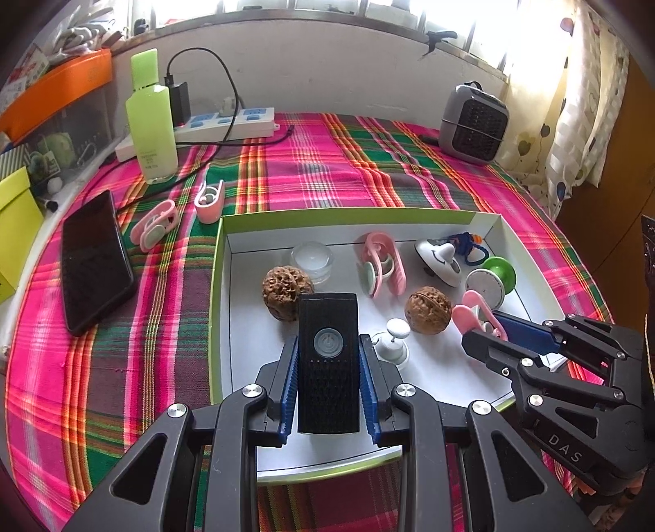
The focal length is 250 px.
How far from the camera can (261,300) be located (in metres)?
0.153

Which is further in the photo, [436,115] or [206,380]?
[436,115]

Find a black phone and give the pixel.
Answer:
[94,262]

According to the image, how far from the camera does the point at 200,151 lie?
0.884ft

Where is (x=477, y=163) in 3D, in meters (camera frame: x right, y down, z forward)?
(0.261, -0.200, 0.351)

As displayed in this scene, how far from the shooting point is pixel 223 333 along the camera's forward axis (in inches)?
4.83

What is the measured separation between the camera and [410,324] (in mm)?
148

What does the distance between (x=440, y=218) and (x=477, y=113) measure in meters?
0.269

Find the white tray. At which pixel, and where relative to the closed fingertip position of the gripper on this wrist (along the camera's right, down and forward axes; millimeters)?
[216, 286], offset (-57, -30, -9)

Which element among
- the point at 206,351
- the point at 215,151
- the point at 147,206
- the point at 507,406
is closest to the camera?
the point at 507,406

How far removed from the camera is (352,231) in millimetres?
178

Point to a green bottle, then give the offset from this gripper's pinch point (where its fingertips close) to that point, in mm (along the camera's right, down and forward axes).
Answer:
(151, 122), offset (-176, -190, 39)

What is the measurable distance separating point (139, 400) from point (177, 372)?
0.108 ft

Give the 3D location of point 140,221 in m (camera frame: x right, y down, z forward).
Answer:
(-0.153, -0.046, 0.162)

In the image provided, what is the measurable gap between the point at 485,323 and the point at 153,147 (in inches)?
13.17

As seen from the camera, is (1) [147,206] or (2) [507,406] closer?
(2) [507,406]

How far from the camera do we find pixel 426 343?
0.487 ft

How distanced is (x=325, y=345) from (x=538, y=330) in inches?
5.26

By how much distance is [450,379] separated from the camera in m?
0.135

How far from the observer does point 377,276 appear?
15.8cm
